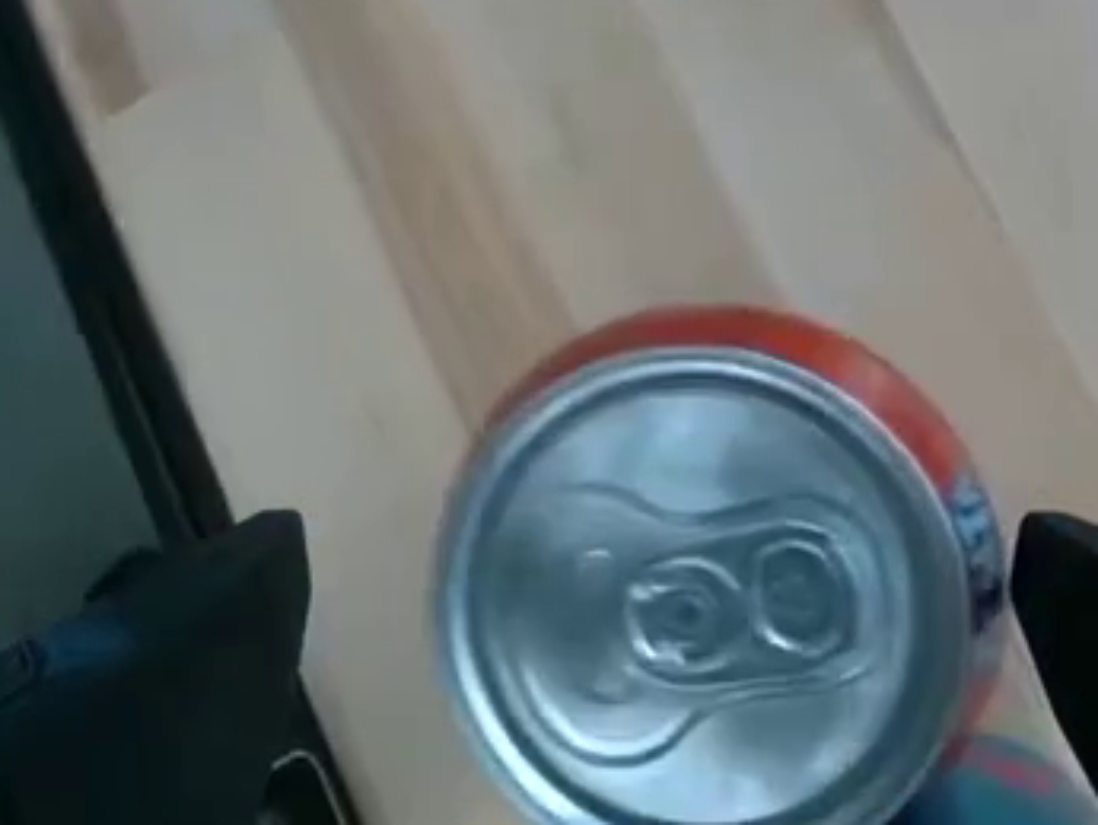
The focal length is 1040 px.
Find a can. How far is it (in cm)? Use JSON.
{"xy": [717, 606], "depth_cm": 10.5}
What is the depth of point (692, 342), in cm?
10.7
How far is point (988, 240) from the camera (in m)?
0.214
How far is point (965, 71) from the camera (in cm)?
21.5
